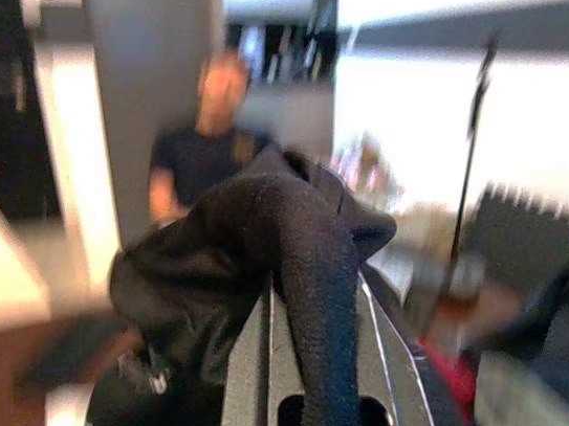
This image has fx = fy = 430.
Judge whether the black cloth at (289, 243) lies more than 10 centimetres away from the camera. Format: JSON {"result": false}
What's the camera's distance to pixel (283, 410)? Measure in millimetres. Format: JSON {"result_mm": 68}
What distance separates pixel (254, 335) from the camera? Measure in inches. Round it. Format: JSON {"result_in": 3}
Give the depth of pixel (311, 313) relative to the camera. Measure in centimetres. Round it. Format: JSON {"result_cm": 8}
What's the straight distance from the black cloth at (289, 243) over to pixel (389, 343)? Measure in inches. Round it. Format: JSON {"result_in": 1}
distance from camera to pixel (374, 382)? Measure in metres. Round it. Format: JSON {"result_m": 0.07}
